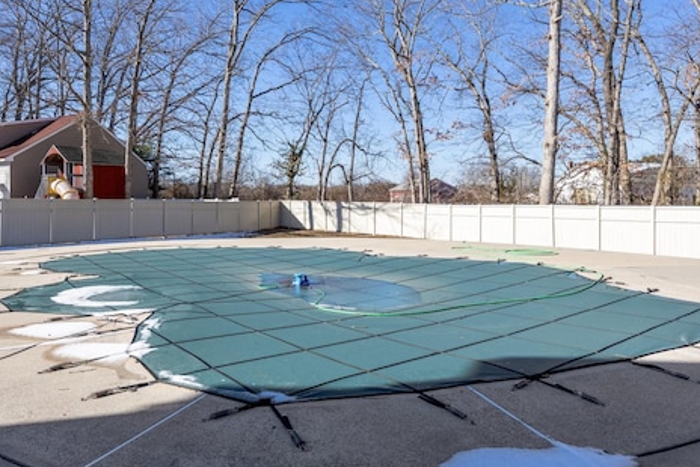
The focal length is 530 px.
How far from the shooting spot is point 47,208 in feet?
52.8

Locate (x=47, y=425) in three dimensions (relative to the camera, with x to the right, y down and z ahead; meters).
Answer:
(-1.64, 1.04, 3.01)

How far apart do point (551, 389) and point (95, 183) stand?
82.6ft

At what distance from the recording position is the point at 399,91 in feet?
79.2

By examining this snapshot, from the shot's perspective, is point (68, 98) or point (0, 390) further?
point (68, 98)

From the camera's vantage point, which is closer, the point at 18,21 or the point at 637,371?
the point at 637,371

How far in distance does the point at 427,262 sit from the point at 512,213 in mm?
6231

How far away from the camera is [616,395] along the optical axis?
11.4 ft

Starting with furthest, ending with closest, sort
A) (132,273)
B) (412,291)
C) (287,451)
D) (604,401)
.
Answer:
(132,273)
(412,291)
(604,401)
(287,451)

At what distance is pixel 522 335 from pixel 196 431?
3.20 m

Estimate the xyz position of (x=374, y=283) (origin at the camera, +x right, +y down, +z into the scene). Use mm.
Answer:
(390, 770, 8292)

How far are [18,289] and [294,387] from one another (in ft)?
18.8

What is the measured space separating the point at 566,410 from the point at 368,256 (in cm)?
914

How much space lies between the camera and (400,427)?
2.99 metres

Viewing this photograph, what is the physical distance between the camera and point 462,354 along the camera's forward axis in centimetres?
435

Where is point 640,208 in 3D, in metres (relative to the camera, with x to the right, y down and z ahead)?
(7.35, -0.64, 13.32)

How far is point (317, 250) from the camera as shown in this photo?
13.9 meters

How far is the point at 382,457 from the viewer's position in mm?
2651

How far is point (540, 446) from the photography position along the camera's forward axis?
2750 millimetres

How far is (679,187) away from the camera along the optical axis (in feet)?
68.8

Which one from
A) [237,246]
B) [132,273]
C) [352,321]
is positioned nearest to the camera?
[352,321]

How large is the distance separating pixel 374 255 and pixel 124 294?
6712 mm

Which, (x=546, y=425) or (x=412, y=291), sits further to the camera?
(x=412, y=291)
